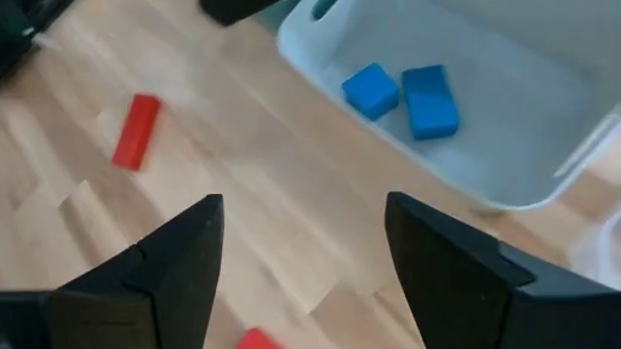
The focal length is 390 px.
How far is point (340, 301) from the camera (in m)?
0.284
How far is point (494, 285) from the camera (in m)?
0.061
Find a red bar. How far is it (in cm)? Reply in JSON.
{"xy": [144, 108], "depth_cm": 38.8}
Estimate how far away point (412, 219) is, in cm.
8.7
